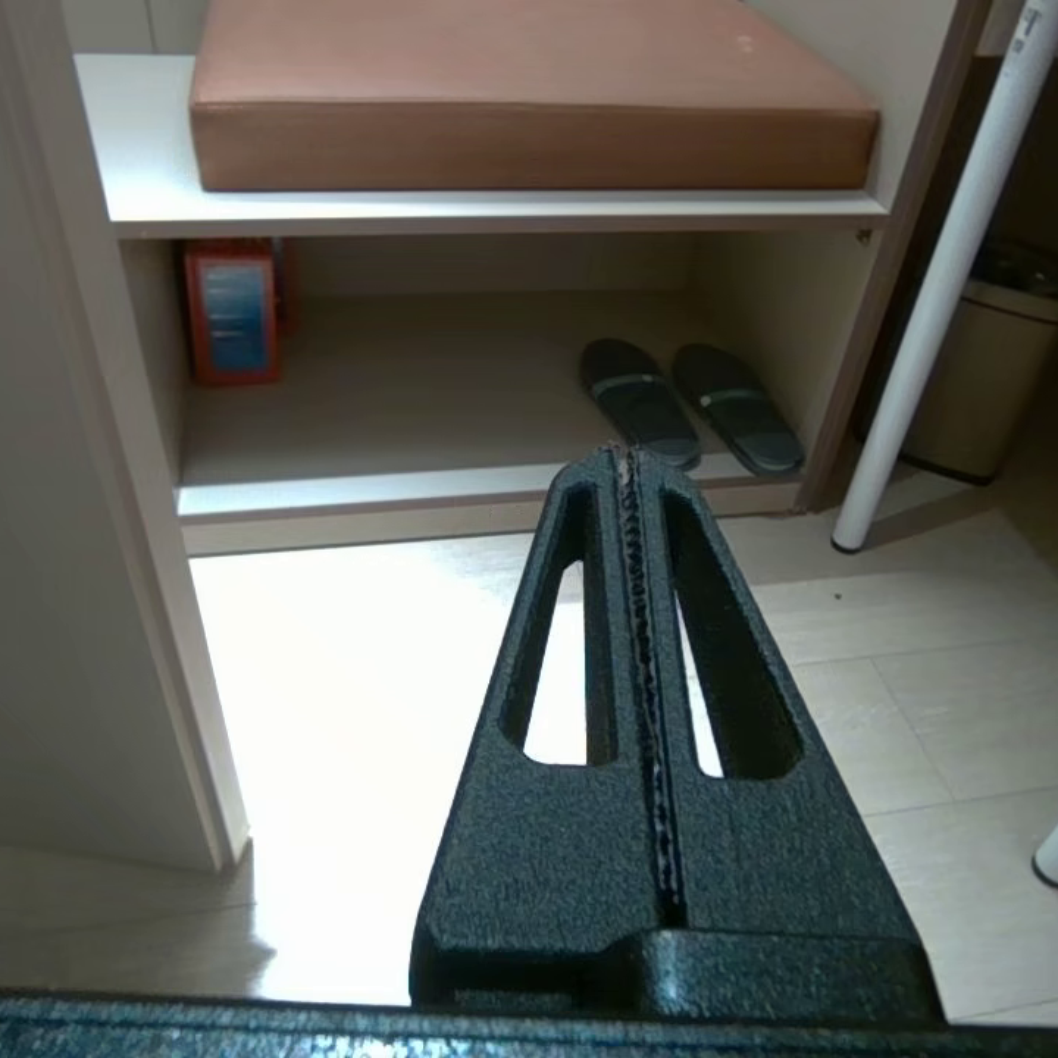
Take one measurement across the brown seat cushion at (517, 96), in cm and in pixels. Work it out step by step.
True size: about 68.4 cm
Endpoints: (190, 96), (867, 96)
Size in the image = 867 - 190 = 677 px
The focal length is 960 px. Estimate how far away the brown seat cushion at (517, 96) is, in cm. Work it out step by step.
Depth = focal length * true size / size in the image = 960 * 68.4 / 677 = 97.0 cm
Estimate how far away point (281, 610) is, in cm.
108.1
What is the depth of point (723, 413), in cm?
127.5
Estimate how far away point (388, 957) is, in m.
0.836
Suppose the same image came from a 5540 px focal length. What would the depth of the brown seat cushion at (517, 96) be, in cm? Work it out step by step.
Depth = focal length * true size / size in the image = 5540 * 68.4 / 677 = 559.7 cm
